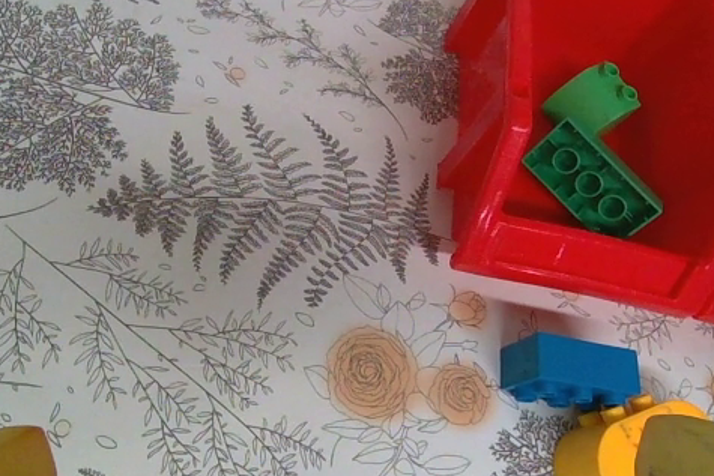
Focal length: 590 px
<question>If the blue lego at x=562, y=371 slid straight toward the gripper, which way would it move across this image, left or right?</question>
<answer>left</answer>
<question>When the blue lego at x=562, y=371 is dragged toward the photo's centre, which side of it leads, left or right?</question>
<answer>left</answer>
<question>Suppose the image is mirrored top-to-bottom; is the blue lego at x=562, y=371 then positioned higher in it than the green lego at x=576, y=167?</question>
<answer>yes</answer>
